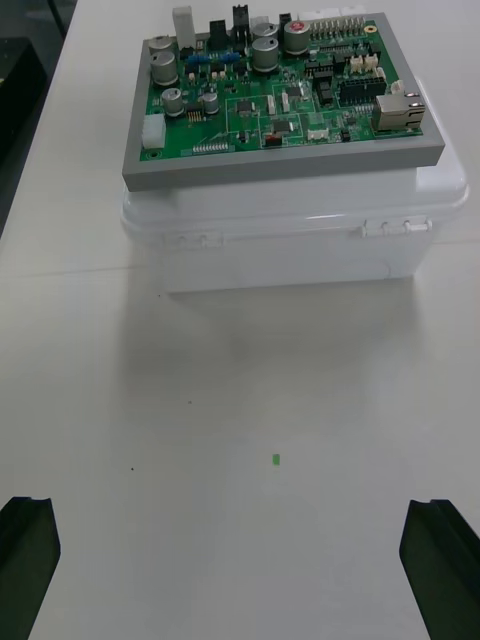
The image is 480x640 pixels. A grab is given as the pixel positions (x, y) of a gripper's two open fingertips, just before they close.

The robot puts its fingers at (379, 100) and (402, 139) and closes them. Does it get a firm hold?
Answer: Yes

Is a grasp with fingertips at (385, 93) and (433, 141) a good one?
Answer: Yes

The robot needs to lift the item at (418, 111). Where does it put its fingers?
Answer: [[344, 129], [441, 101]]

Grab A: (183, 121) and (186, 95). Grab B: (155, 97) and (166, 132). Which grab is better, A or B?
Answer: A

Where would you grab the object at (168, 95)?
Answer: [[180, 137], [194, 82]]

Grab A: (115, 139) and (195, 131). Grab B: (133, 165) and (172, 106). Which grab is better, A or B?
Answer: A

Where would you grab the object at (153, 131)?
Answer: [[129, 136], [182, 132]]

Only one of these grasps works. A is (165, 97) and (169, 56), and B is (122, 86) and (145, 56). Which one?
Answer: A

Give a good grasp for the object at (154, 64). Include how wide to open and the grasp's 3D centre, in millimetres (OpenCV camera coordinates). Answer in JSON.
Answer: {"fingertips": [[138, 82], [192, 70]], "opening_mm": 39, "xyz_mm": [-49, -175, 278]}

